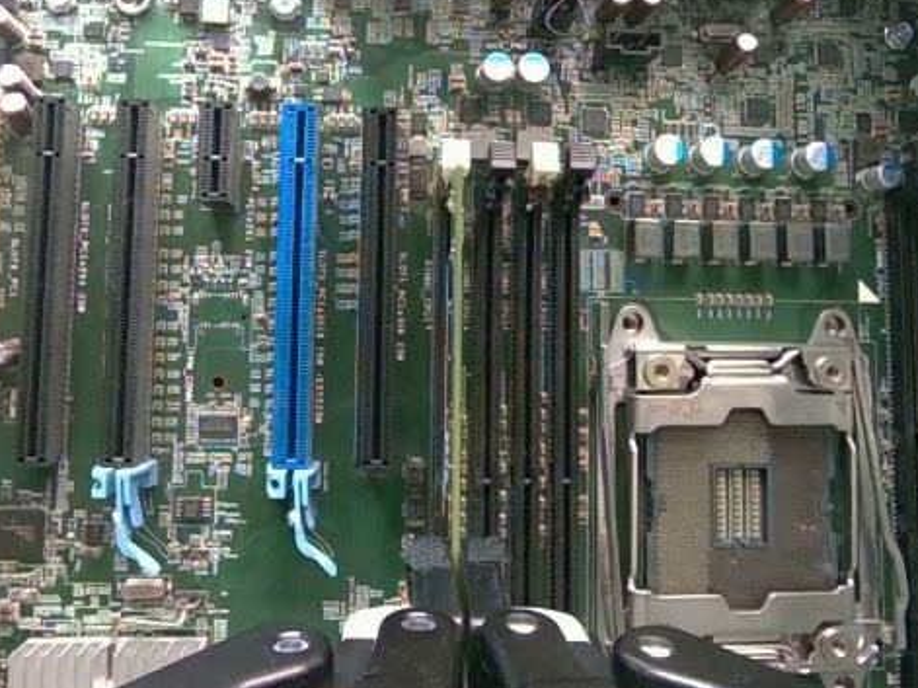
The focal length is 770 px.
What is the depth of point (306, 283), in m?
0.193
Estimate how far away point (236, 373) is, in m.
0.197
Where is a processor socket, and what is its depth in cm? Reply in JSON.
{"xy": [739, 480], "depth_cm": 20.1}
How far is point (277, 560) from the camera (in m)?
0.194
